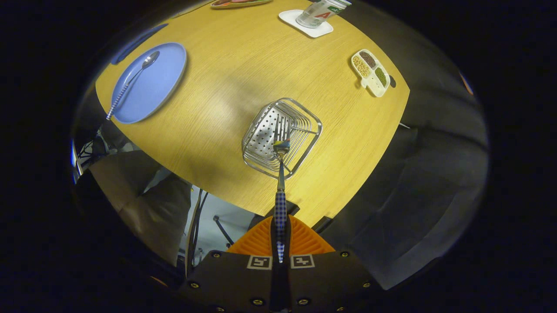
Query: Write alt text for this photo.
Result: A fisheye view of a gripper holding a fork above a wire basket on a wooden table set with a blue plate and other items.
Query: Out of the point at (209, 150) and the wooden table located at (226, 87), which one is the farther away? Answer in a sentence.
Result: From the camera's viewpoint, the farther of the point at (209, 150) and the wooden table located at (226, 87) is the point at (209, 150).
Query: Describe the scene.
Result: A gripper holds a fork over a metal wire basket on a light wooden table. A blue plate with a spoon on it sits to the left, and a small divided dish is to the right. A cup-like container stands on a white mat near the far edge.
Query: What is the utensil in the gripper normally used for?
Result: It is a fork, normally used for picking up and eating food.
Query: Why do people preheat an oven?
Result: So food cooks evenly
